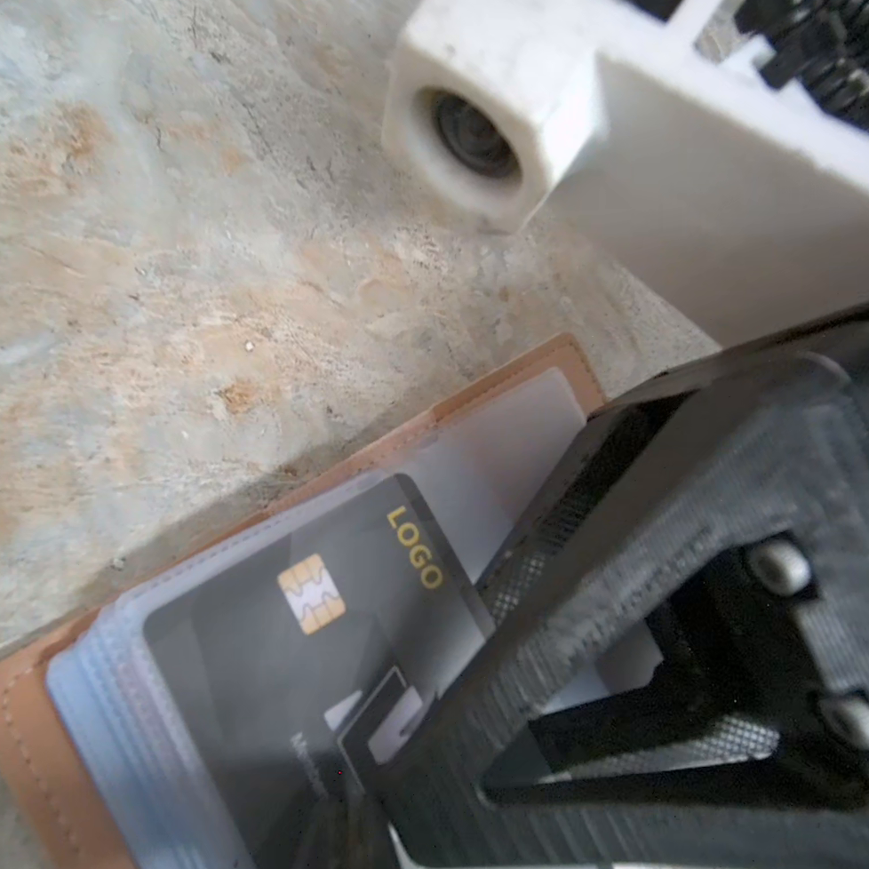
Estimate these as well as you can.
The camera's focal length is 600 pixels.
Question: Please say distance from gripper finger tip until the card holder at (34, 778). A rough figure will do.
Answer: About 5 cm.

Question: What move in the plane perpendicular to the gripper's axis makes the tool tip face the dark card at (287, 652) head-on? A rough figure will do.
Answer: Left 1 cm, up 2 cm.

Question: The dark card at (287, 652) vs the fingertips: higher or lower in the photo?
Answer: Higher.

